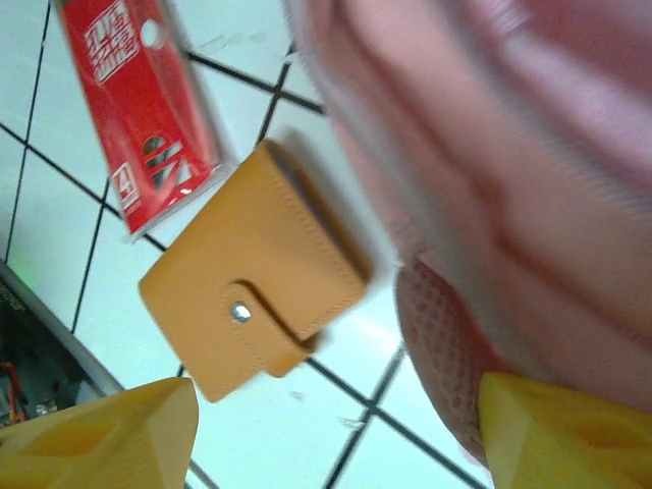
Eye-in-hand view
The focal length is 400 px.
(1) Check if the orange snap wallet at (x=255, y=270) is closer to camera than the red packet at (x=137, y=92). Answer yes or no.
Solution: Yes
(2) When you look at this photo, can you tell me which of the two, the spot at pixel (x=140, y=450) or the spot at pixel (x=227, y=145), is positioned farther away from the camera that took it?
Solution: The spot at pixel (x=227, y=145)
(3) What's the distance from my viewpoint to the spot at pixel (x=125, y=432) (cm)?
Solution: About 6.7 centimeters
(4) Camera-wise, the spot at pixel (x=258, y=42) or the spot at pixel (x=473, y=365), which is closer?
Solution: The spot at pixel (x=473, y=365)
